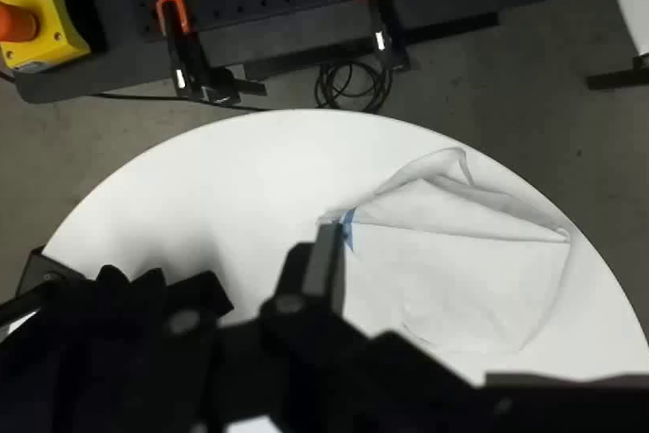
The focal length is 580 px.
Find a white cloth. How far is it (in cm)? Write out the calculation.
Pixel: (457, 249)
Endpoints: (371, 195), (541, 326)
Apparent span = √((541 - 371)² + (326 - 195)²) = 215 px
Real span ≈ 24.7 cm
Distance from the camera = focal length × real span / apparent span = 580 × 24.7 / 215 = 66.6 cm
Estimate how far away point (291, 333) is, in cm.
10.7
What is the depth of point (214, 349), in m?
0.102
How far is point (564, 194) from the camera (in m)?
1.457
